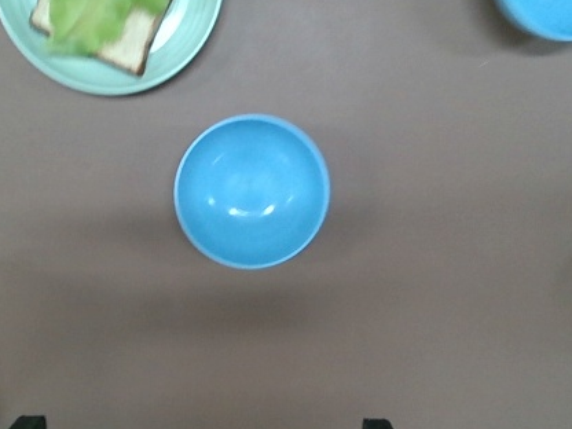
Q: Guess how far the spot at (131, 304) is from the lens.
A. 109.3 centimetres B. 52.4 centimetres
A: B.
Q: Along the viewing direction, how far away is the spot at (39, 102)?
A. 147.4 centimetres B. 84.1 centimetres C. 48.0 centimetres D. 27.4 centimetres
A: C.
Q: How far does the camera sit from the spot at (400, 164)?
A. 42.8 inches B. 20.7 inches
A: B.
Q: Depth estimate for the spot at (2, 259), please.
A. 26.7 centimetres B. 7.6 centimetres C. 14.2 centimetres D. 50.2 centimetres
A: D.
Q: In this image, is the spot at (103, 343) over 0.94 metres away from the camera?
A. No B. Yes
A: A.
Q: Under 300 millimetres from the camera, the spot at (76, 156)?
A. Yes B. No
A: B.
